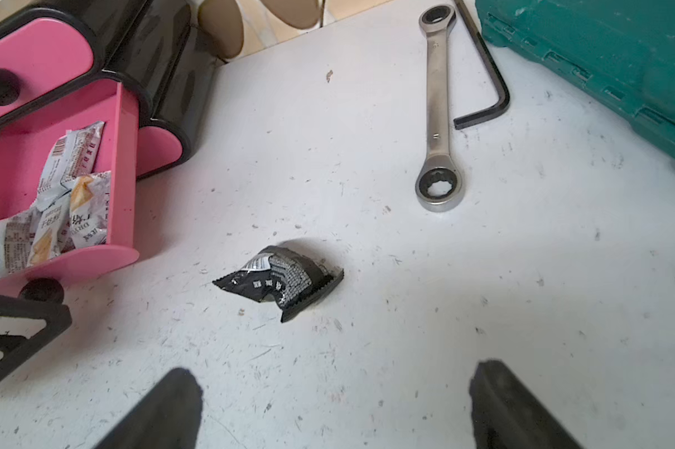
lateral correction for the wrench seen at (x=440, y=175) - right
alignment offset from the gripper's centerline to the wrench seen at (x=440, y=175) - right 80 millimetres, down 33 millimetres
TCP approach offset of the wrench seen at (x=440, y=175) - 183 millimetres
